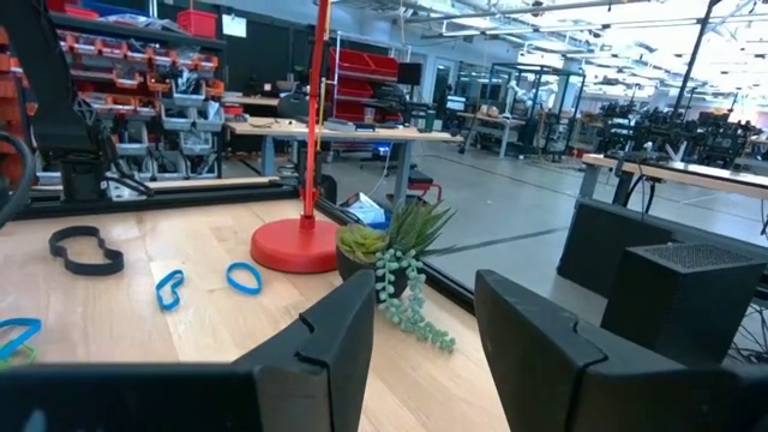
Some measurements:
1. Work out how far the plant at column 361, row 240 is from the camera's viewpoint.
The plant at column 361, row 240 sits 44.5 centimeters from the camera.
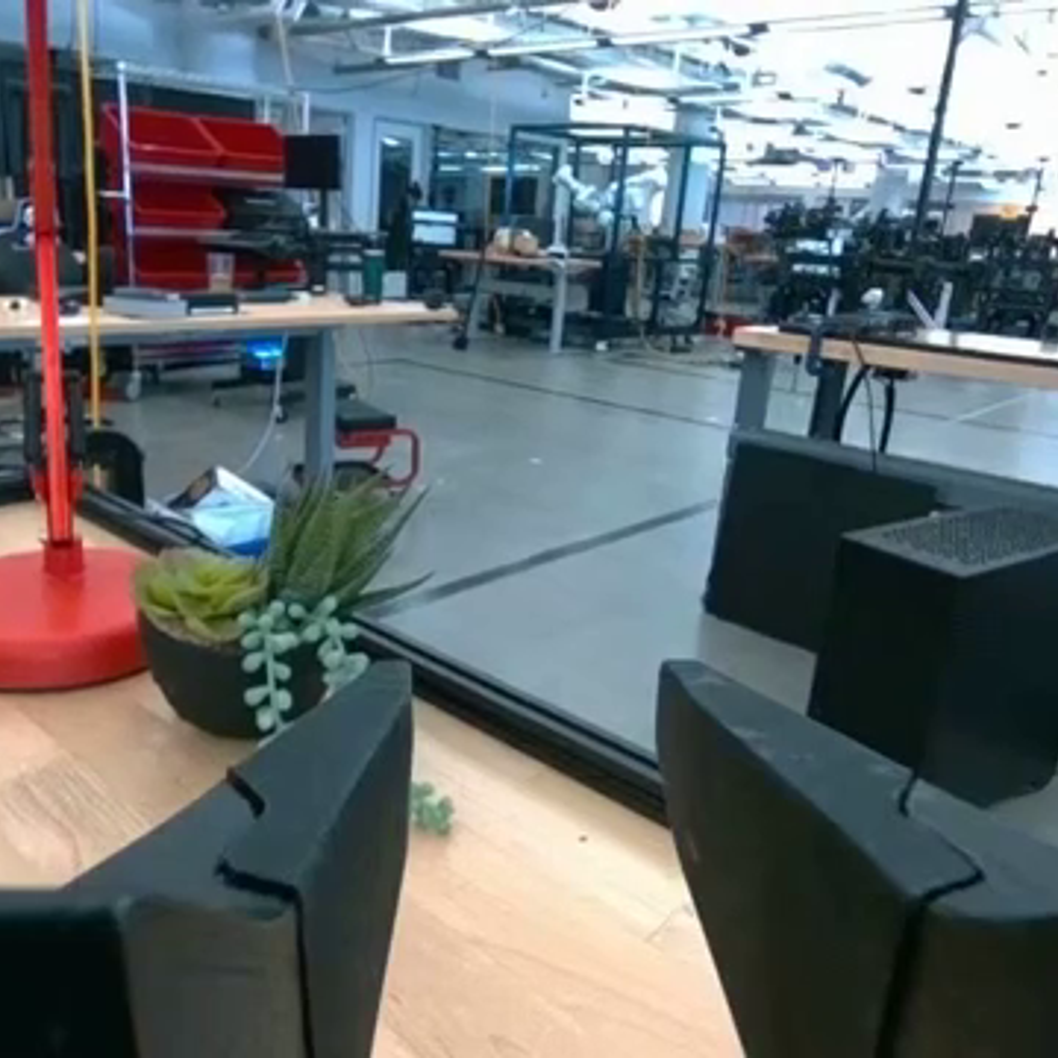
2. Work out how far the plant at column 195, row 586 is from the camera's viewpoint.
The plant at column 195, row 586 sits 43.3 centimeters from the camera.
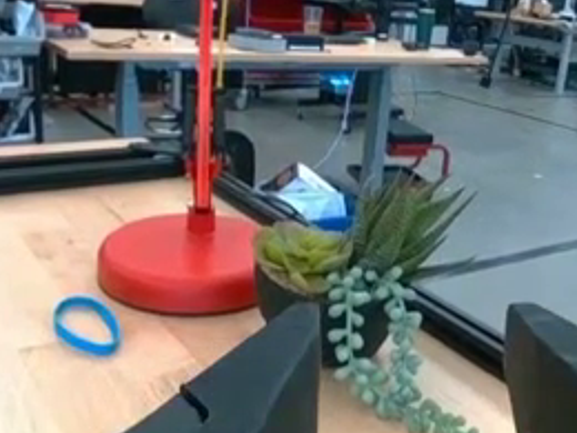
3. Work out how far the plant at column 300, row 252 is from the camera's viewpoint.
The plant at column 300, row 252 sits 44.5 centimeters from the camera.
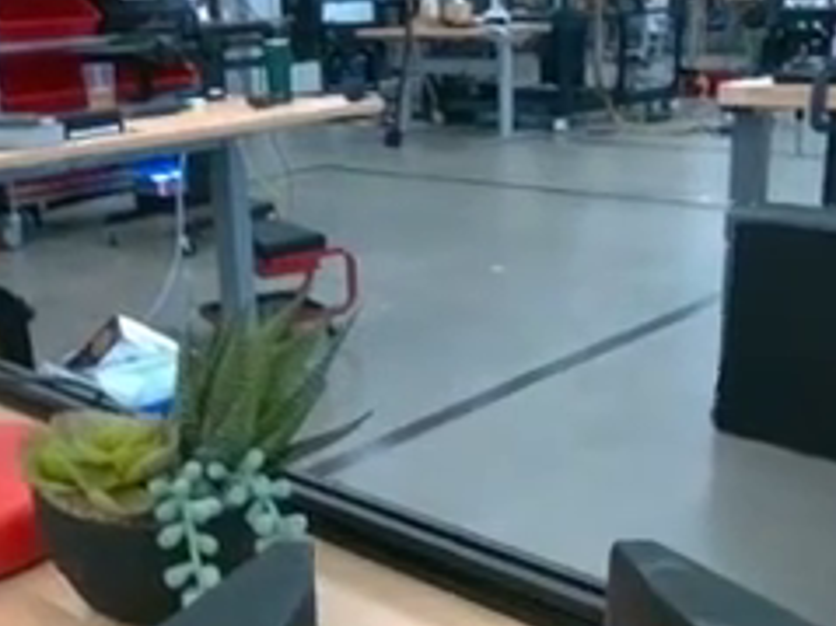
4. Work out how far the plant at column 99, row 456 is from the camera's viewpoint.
The plant at column 99, row 456 sits 43.5 centimeters from the camera.
